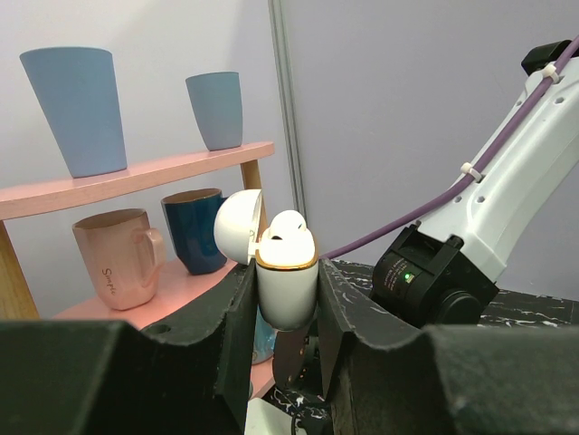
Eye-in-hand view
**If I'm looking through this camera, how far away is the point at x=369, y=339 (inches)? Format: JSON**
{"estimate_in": 2.6}

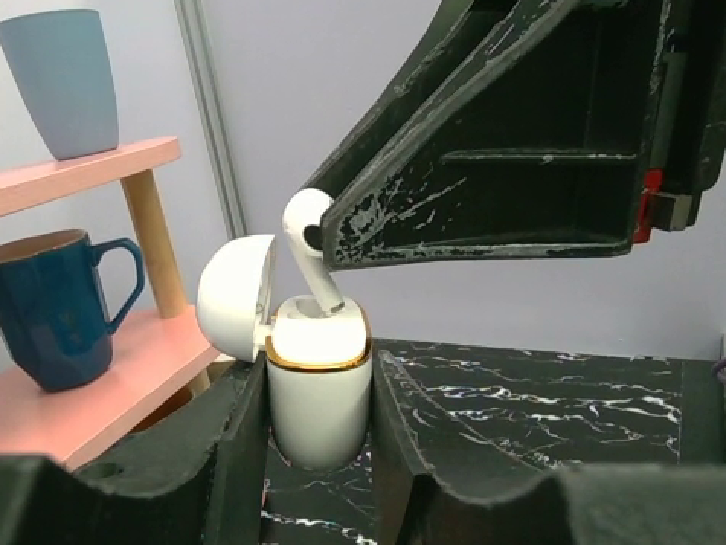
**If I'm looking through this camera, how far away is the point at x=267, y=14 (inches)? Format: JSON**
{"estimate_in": 34.9}

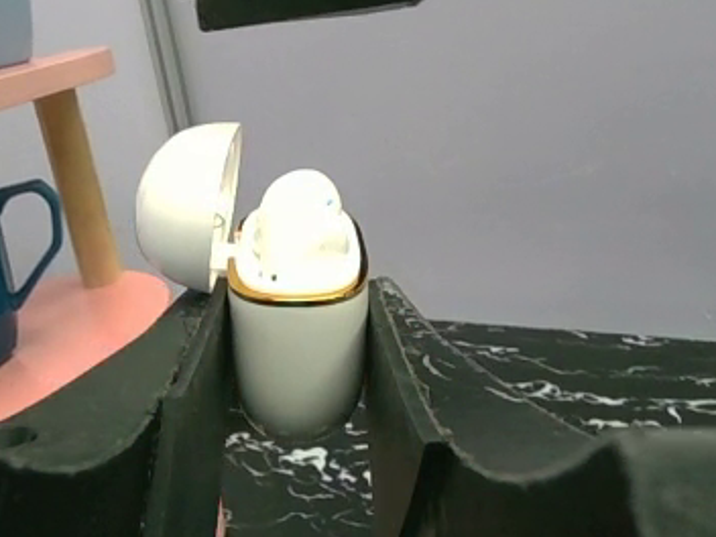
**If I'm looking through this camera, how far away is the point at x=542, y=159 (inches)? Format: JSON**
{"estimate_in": 32.6}

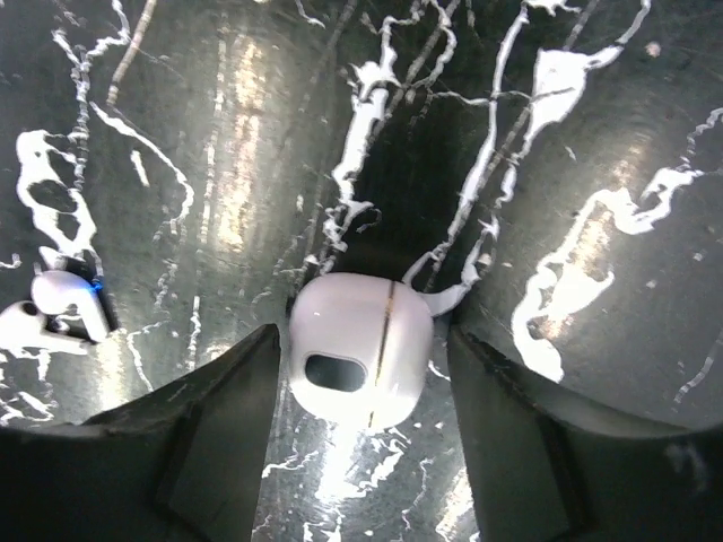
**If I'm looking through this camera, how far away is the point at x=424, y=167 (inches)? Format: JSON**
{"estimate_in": 5.0}

